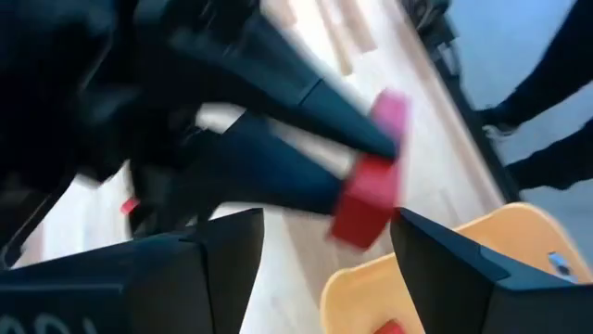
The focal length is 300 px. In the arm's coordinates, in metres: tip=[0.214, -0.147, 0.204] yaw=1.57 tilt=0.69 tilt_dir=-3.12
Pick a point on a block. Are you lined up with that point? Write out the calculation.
Block: at (363, 203)
Where the gripper would land if it went straight down: (327, 222)
Error right in the picture ≈ 0.009 m
Error up in the picture ≈ 0.001 m
Picture right, in the arm's axes = (cos(yaw), sin(yaw)) = (cos(1.57), sin(1.57)) = (0.001, 1.000)
Picture up, in the arm's axes = (-sin(yaw), cos(yaw)) = (-1.000, 0.001)
Move = error right · picture right + error up · picture up = 0.009 · (0.001, 1.000) + 0.001 · (-1.000, 0.001) = (-0.001, 0.009) m
Goal = tip + move = (0.214, -0.147) + (-0.001, 0.009) = (0.213, -0.138) m
Length of the move = √((-0.001)² + 0.009²) = 0.009 m
Lined up (within 0.02 m)? 0.009 < 0.02, so yes
